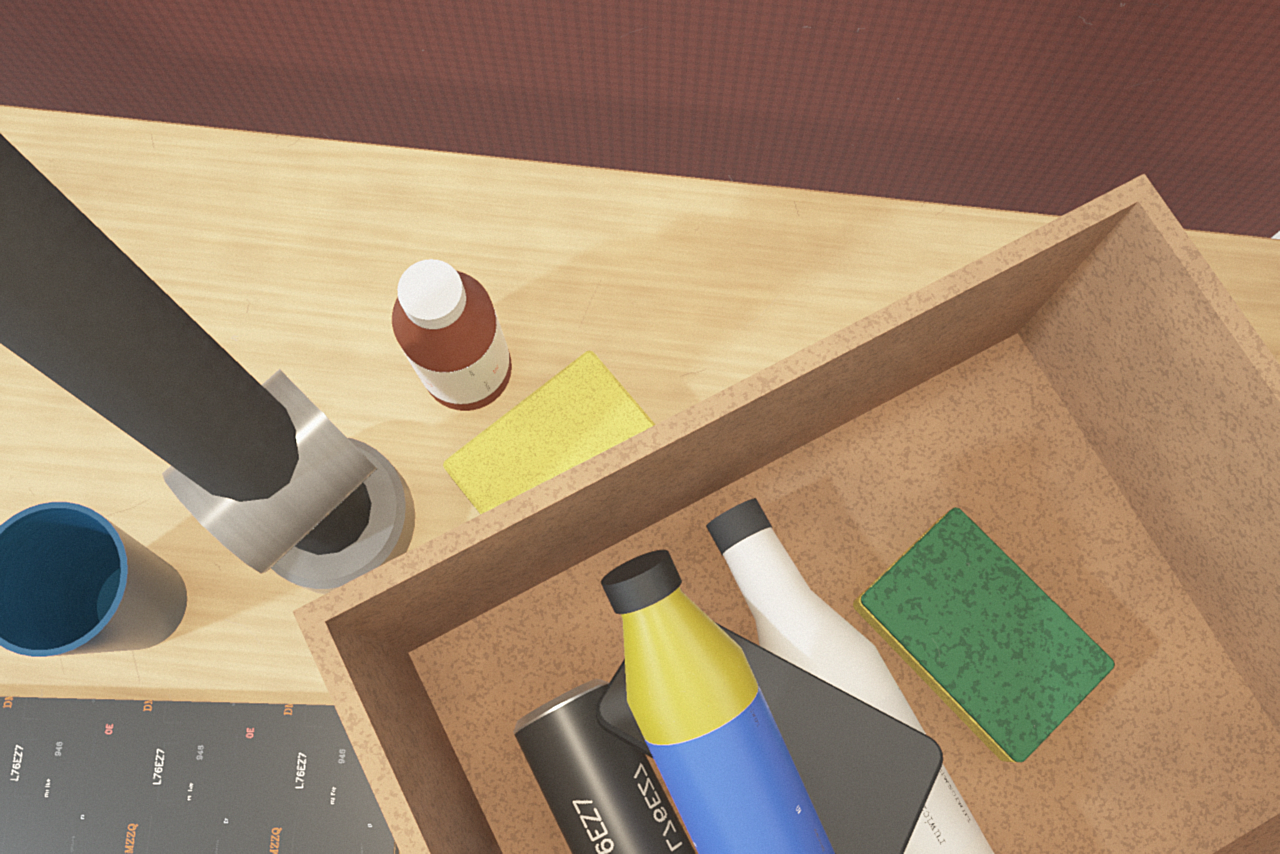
As for the bottle at column 707, row 720 and the cup at column 81, row 585, the farther away is the cup.
The depth of the sponge at column 984, row 636 is 58.7 cm.
The difference in camera distance, the spot at pixel column 730, row 476 minus the spot at pixel column 1195, row 342, is 10.7 cm.
